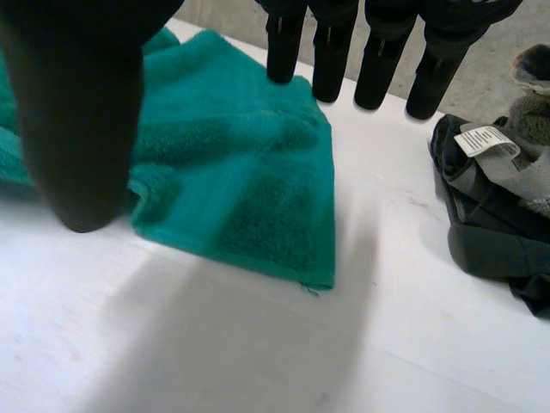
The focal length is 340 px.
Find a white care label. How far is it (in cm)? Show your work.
Location: (476, 141)
Opposite edges: (455, 140), (514, 142)
Apparent size = sqrt((514 - 455)^2 + (142 - 140)^2) = 59 px
Physical size ≈ 4.4 cm
Distance = focal length * physical size / apparent size = 340 * 4.4 / 59 = 25.4 cm
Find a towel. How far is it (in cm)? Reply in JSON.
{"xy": [232, 172], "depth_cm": 23.1}
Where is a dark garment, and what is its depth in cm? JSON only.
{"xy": [503, 238], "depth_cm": 21.3}
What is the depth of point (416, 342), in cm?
16.6
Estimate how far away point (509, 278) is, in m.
0.221
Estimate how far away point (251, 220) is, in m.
0.203
